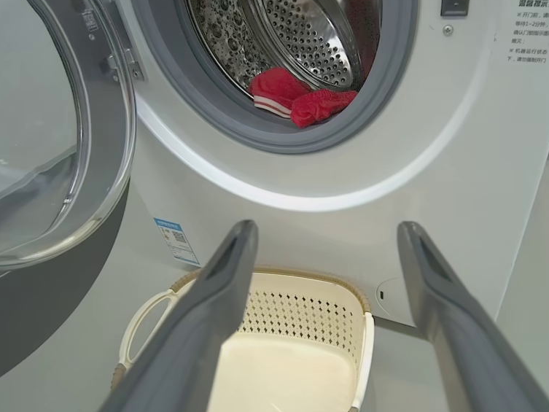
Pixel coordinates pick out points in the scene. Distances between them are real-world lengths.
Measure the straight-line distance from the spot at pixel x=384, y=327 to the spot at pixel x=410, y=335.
Approx. 0.040 m.
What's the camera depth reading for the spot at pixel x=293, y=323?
Approx. 0.530 m.
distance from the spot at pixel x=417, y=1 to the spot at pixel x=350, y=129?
Approx. 0.130 m.
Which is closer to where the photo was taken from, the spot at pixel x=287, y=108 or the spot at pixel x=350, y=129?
The spot at pixel x=350, y=129.
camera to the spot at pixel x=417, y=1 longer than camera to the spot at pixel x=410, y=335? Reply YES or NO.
NO.
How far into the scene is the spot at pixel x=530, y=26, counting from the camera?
Approx. 0.249 m.
